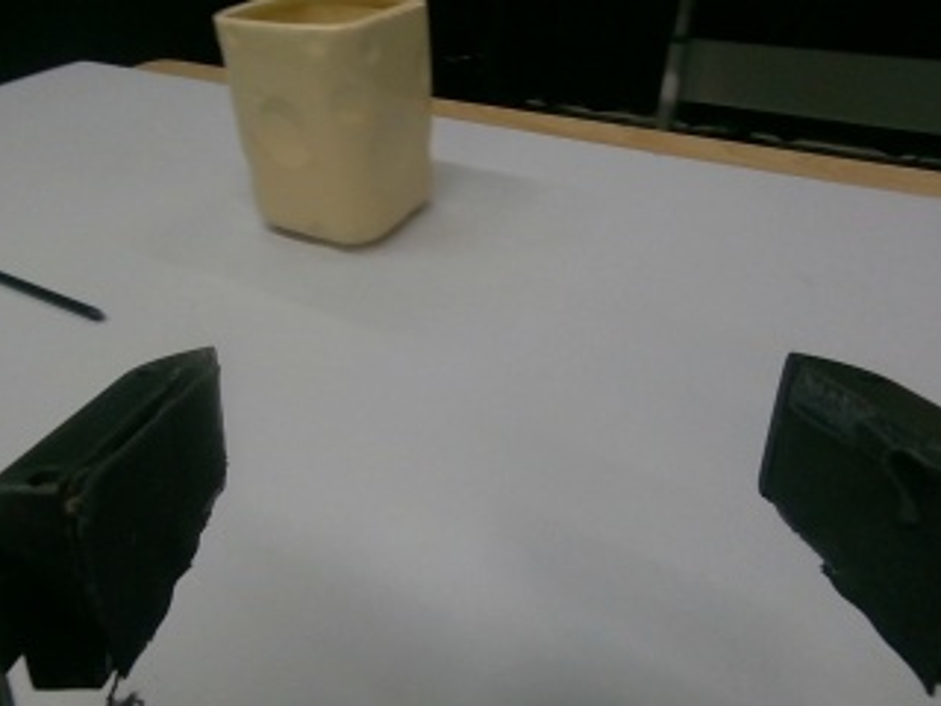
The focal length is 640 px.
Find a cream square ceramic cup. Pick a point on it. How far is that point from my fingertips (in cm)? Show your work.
Where the fingertips would meet: at (478, 389), depth ≈ 11.2 cm
Cream square ceramic cup: at (327, 57), depth ≈ 27.5 cm
Ahead = object depth - fingertip depth = 27.5 - 11.2 = 16.3 cm
Right of the fingertips ≈ -5.2 cm
Down from the fingertips ≈ -13.3 cm
Total distance = √(ahead² + right² + down²) = √(16.3² + (-5.2)² + (-13.3)²) = 21.7 cm
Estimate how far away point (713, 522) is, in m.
0.203
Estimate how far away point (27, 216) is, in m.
0.389
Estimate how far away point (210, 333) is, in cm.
28.9
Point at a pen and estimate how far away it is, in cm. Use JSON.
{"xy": [19, 286], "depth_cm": 32.3}
